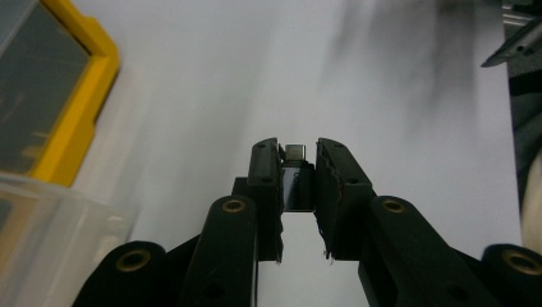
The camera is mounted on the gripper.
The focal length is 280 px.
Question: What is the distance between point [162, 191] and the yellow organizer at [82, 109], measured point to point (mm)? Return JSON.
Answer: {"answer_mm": 92}

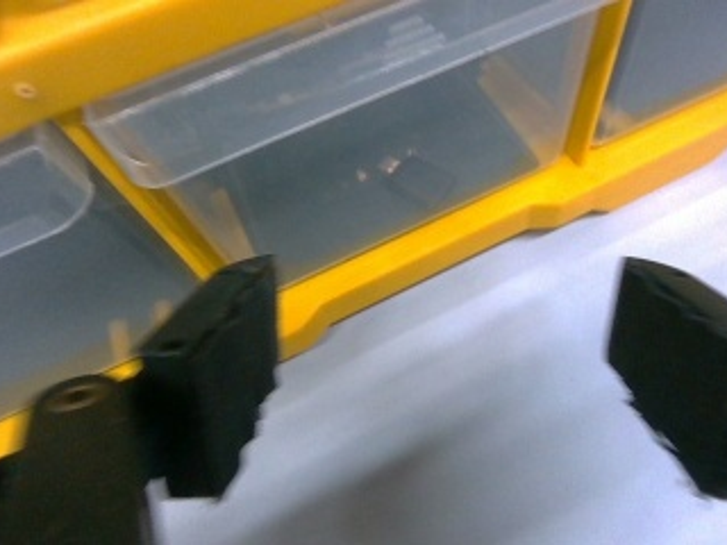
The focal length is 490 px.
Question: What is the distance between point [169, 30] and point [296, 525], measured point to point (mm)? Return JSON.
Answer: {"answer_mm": 132}

